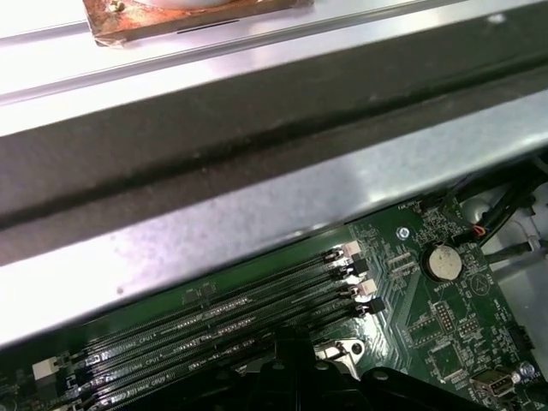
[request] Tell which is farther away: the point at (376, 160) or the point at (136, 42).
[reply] point at (136, 42)
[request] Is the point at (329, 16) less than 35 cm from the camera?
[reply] Yes
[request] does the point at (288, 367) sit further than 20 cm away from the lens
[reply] No
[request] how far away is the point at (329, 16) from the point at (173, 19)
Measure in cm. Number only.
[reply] 11.3
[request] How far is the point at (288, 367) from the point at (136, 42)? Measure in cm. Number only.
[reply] 22.2
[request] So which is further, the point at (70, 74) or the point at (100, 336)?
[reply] point at (70, 74)
